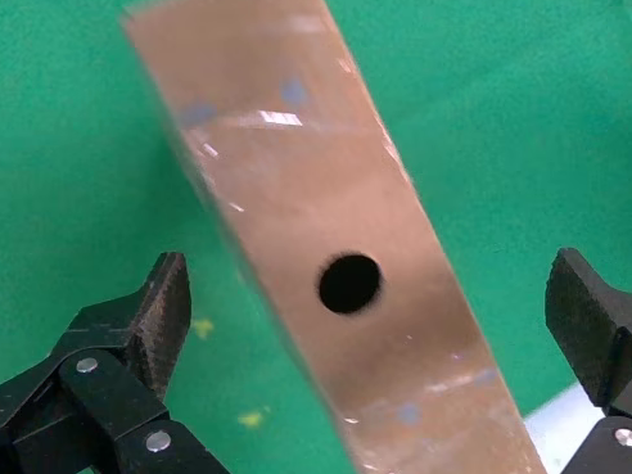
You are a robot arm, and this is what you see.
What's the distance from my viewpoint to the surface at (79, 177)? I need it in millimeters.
347 millimeters.

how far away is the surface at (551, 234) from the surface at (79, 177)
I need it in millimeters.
It comes to 353 millimeters.

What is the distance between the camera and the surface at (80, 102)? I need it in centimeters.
34.2 centimeters.

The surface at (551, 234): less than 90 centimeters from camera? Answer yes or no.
Yes.

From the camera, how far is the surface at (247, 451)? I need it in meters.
Maybe 0.404 meters.

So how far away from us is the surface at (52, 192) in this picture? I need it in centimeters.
About 34.4 centimeters.

